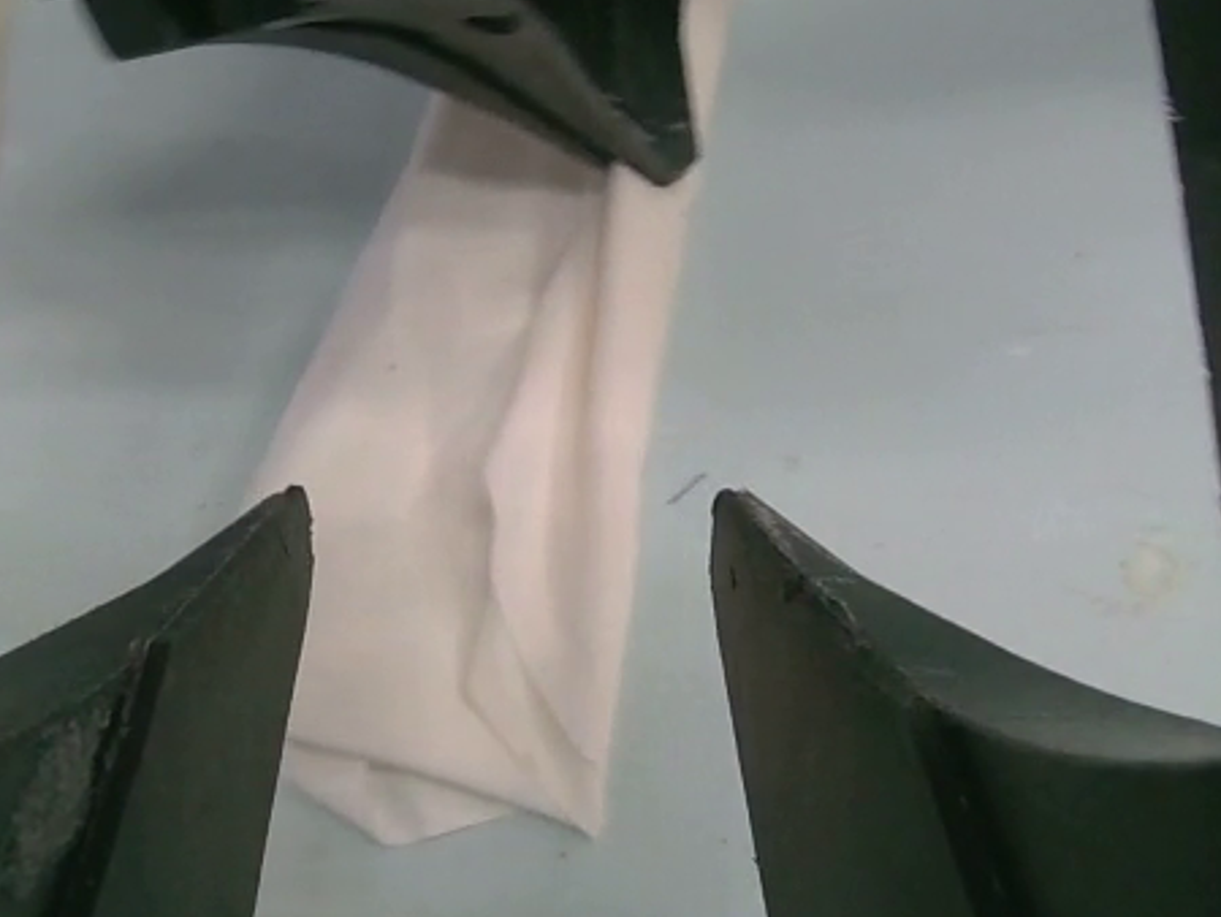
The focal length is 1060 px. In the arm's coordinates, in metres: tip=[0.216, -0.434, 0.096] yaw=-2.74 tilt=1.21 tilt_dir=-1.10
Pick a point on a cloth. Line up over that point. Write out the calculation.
Cloth: pixel (465, 430)
Spot straight below the gripper: (572, 600)
Offset right in the image ≈ -0.023 m
Offset up in the image ≈ 0.038 m
Image right, in the arm's axes = (cos(yaw), sin(yaw)) = (cos(-2.74), sin(-2.74)) = (-0.920, -0.391)
Image up, in the arm's axes = (-sin(yaw), cos(yaw)) = (0.391, -0.920)
Move = offset right * image right + offset up * image up = -0.023 * (-0.920, -0.391) + 0.038 * (0.391, -0.920) = (0.036, -0.026) m
Target = tip + move = (0.216, -0.434) + (0.036, -0.026) = (0.252, -0.460) m
Distance to move = sqrt(0.036^2 + (-0.026)^2) = 0.044 m
Lined up before moving (within 0.02 m)? 0.044 >= 0.02, so no
